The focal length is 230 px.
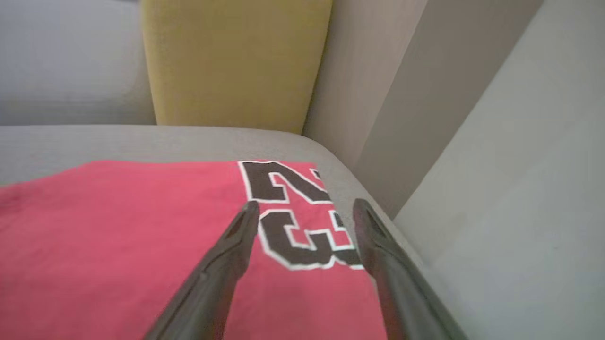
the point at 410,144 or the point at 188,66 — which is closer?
the point at 188,66

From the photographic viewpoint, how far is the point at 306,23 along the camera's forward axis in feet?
1.28

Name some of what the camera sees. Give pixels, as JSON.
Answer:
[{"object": "grey wall", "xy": [496, 165]}, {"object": "garment", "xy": [117, 235]}]

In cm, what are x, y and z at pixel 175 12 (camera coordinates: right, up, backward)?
(-18.0, 25.0, -31.9)

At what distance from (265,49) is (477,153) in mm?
447

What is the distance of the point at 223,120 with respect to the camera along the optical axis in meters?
0.44

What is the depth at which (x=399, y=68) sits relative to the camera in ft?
1.08

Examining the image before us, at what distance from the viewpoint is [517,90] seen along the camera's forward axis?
393 millimetres

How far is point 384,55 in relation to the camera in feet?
1.16

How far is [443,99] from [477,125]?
0.12 meters

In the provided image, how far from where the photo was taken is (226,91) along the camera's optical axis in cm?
40.8

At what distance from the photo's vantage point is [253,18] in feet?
1.15

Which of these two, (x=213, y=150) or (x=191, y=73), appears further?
(x=191, y=73)

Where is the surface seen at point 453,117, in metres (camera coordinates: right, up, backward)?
(0.300, 0.142, -0.456)

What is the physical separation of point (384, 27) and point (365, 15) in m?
0.05

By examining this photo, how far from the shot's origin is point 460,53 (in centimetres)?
35.5

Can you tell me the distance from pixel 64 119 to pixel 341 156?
49.3 centimetres

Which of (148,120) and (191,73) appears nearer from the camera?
(191,73)
